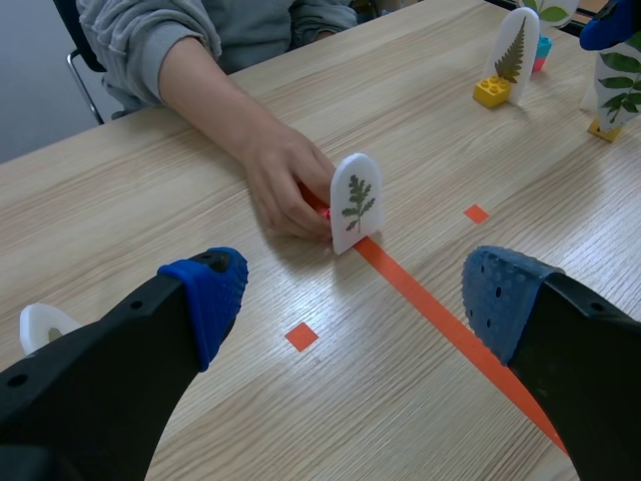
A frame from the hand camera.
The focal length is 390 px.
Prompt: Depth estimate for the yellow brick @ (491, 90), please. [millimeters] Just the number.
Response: 497

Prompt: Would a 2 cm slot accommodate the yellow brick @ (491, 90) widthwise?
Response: no

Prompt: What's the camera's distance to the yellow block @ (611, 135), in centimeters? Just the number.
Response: 46.1

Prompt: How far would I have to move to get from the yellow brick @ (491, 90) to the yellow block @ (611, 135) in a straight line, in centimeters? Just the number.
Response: 14.9

